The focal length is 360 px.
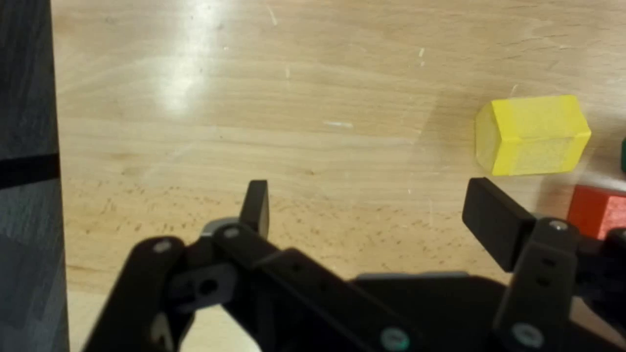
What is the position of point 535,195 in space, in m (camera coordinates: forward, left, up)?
(0.215, -0.132, -0.011)

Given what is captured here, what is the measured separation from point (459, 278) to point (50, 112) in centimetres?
145.1

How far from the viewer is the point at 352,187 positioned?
0.746 feet

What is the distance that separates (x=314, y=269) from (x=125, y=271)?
0.162 feet

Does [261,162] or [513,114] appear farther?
[261,162]

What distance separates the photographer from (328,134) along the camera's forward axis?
8.81 inches

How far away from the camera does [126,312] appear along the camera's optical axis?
0.08 meters

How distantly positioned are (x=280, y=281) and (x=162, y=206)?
18.7 centimetres

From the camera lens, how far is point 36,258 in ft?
4.28

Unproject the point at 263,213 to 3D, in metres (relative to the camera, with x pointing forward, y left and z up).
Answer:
(0.129, 0.018, -0.013)

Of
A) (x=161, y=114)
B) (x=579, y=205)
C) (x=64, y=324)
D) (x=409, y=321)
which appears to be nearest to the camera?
(x=409, y=321)

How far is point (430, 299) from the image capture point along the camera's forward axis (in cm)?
8.6

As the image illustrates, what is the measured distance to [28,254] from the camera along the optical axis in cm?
130.5

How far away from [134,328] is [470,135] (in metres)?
0.20

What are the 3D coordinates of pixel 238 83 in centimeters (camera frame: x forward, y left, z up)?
(22.5, 4.8, 5.9)

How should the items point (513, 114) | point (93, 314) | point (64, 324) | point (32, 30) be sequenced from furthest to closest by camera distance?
point (64, 324)
point (32, 30)
point (93, 314)
point (513, 114)

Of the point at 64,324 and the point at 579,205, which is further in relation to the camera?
the point at 64,324

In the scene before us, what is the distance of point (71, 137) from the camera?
246 mm

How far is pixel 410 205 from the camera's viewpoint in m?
0.23

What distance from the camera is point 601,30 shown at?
0.20 m

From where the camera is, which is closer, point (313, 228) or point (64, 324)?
point (313, 228)

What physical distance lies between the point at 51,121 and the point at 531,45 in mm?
1420

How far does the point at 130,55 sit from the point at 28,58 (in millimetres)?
1265
